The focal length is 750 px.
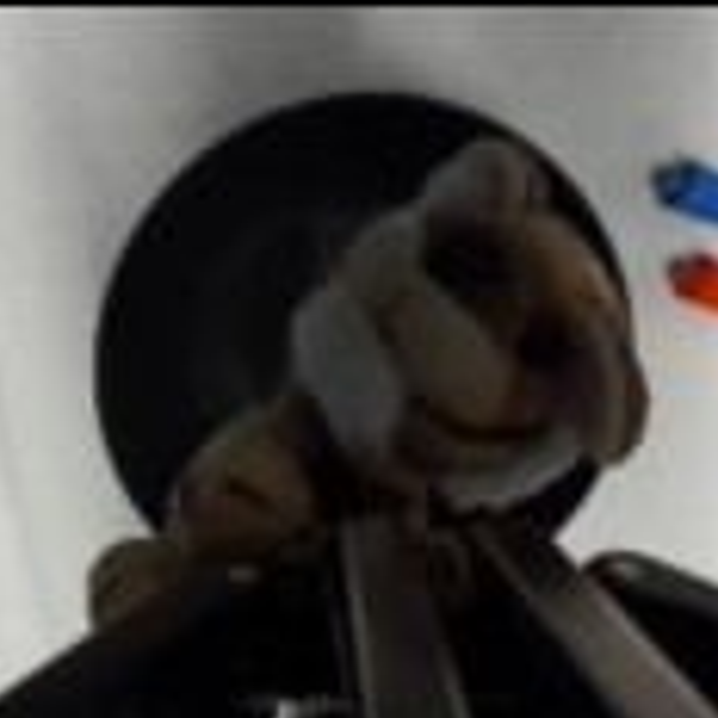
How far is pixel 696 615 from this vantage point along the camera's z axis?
10.4cm

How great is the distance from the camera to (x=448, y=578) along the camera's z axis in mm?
114

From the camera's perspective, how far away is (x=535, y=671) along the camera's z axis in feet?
0.315

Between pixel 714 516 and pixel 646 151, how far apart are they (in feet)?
0.517

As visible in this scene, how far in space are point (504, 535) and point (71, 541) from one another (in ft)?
0.810

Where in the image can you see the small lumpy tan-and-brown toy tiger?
[461,349]

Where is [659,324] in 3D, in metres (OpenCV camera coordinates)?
(0.118, -0.013, 0.328)

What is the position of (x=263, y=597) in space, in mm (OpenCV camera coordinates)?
(-14, 35, 106)

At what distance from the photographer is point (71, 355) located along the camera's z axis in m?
0.293

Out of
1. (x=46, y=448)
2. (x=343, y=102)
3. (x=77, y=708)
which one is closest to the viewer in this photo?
(x=77, y=708)

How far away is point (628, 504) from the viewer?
342mm

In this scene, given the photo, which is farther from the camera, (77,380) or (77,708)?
(77,380)

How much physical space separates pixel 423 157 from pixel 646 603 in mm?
193

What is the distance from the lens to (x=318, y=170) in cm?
27.5

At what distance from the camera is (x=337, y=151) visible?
0.876ft

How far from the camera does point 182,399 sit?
28.6cm

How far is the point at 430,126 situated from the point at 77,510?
207 millimetres

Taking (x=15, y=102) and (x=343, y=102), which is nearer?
(x=343, y=102)

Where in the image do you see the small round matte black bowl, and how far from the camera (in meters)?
[201, 306], 0.287 meters
